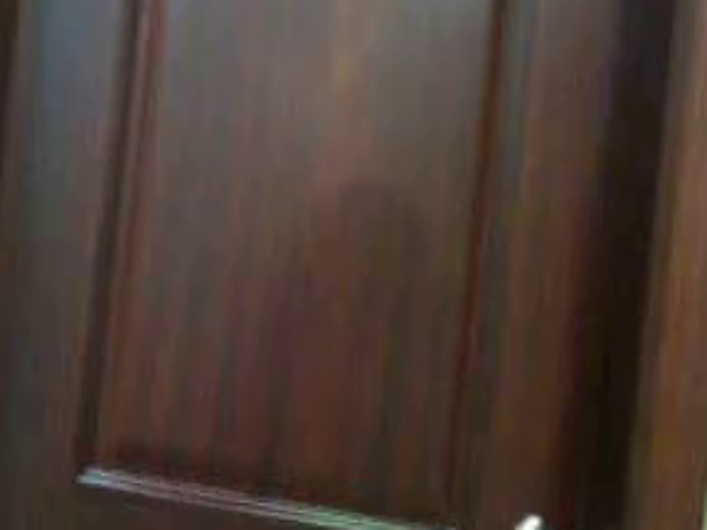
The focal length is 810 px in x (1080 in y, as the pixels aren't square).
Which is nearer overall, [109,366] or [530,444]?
[109,366]

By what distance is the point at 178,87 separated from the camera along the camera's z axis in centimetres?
87.1

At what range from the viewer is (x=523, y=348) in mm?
919

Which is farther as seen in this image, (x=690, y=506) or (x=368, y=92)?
(x=368, y=92)

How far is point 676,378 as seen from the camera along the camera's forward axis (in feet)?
2.714

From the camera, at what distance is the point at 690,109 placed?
86.2 centimetres

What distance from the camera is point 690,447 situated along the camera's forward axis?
819 mm

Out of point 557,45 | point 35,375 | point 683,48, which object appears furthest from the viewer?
point 557,45

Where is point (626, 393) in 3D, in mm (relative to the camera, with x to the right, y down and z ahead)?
(278, 102, 864)

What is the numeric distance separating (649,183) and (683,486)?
23.7 cm

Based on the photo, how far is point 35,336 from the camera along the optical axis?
0.811m

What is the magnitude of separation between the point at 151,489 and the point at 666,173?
1.907 feet

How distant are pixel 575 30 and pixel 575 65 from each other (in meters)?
0.029

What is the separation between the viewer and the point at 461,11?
942mm

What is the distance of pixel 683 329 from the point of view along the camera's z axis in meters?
0.833

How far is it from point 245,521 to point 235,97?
34.6 cm

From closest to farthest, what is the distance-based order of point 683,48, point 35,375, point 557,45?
point 35,375 → point 683,48 → point 557,45

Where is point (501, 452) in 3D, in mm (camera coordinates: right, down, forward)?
(162, 157, 902)

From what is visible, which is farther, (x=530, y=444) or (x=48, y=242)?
(x=530, y=444)

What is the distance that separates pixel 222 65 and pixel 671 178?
0.467 metres

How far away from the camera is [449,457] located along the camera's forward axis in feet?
2.924

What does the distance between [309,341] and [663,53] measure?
1.401 feet

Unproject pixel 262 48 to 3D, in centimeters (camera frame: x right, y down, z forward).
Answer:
(-10.1, -17.6, 89.5)
